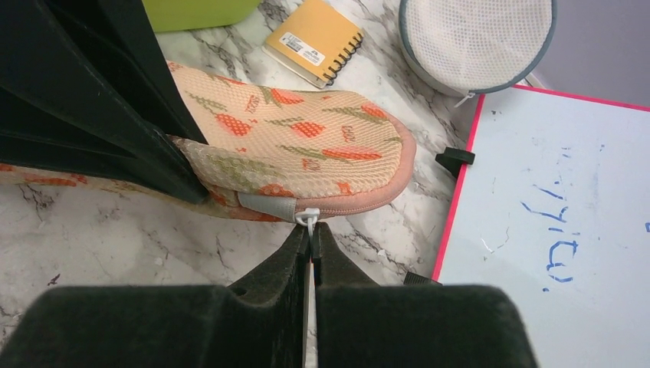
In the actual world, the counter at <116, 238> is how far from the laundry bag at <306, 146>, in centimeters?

17.8 centimeters

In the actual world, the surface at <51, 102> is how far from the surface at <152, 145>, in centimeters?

3.2 centimeters

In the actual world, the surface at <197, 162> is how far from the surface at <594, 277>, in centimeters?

32.7 centimeters

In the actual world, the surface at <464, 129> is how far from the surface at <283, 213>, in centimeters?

35.8 centimeters

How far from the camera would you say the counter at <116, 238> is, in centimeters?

24.8 centimeters

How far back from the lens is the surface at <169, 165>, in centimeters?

11.9 centimeters

